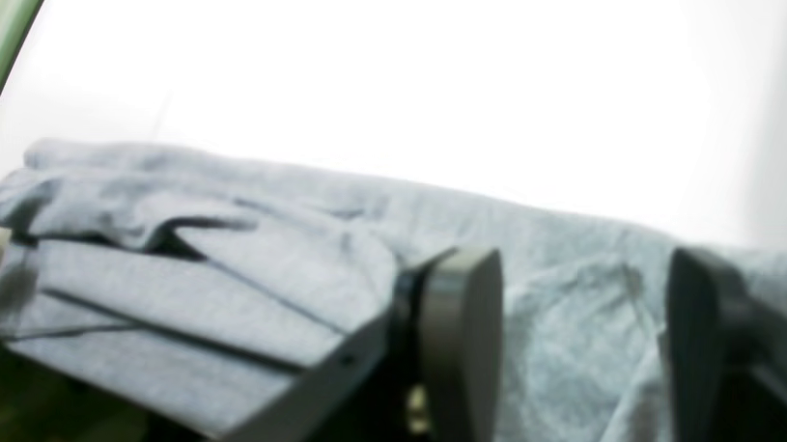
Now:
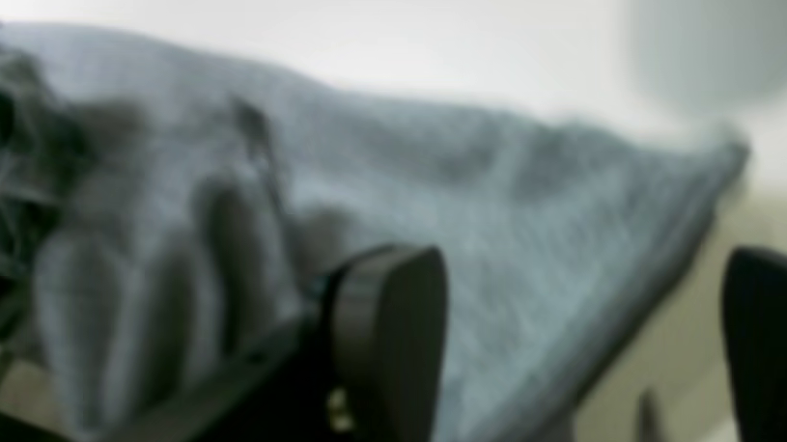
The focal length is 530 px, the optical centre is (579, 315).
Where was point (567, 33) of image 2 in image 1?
[698, 197]
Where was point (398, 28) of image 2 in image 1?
[565, 169]
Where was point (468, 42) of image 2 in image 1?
[619, 190]
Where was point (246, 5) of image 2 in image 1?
[447, 130]
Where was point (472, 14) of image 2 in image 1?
[625, 170]
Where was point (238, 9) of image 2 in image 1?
[440, 132]
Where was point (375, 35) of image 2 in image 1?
[546, 171]
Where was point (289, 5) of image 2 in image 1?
[481, 137]
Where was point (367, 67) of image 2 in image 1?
[535, 193]
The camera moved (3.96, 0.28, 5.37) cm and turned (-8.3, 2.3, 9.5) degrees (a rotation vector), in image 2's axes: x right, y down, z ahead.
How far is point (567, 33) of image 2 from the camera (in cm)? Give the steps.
Same point in image 1: (698, 197)
Lens distortion: small
Without the rotation = (698, 197) rotated by (8.3, -2.3, -9.5) degrees = (653, 97)
Shift in x = 653 − 567 = 86 px
Pixels from centre = 653 − 579 = 74 px
Depth = (focal length × move right − pixels from centre × move ahead) / shift = (530 × 3.96 − 74 × 5.37) / 86 = (2098.8 − 397.38) / 86 = 1701.42 / 86 = 19.8 cm
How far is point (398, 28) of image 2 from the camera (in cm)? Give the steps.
Same point in image 1: (565, 169)
Lens distortion: small
Without the rotation = (565, 169) rotated by (8.3, -2.3, -9.5) degrees = (511, 89)
Shift in x = 511 − 398 = 113 px
Pixels from centre = 511 − 579 = -68 px
Depth = (focal length × move right − pixels from centre × move ahead) / shift = (530 × 3.96 − (-68) × 5.37) / 113 = (2098.8 − (-365.16)) / 113 = 2463.96 / 113 = 21.8 cm
